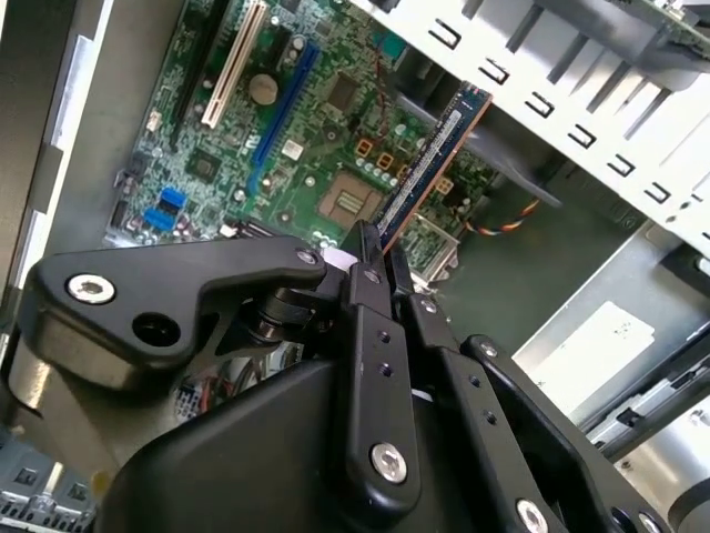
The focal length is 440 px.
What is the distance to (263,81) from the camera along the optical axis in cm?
29.6

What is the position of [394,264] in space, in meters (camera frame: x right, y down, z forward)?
(0.013, 0.000, 0.139)

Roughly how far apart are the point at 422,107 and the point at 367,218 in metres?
0.176

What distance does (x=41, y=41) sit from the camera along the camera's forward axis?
15.0 cm

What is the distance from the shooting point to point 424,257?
371mm

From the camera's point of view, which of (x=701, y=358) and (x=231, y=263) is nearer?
(x=231, y=263)

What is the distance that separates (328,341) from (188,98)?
262 mm

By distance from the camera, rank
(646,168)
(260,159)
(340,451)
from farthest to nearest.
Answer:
(260,159)
(646,168)
(340,451)

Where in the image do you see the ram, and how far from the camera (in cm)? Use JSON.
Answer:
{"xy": [429, 162], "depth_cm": 13.7}

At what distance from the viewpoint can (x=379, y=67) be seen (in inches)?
11.85

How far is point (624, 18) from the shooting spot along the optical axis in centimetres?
29.0

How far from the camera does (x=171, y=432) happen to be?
6.1 cm

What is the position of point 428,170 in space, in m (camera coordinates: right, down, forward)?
(0.023, -0.030, 0.137)

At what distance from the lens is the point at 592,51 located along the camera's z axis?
0.999 feet

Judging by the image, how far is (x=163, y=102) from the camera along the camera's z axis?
0.308m

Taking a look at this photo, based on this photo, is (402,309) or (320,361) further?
(402,309)

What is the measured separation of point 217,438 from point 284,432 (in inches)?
0.42

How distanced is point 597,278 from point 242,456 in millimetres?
209
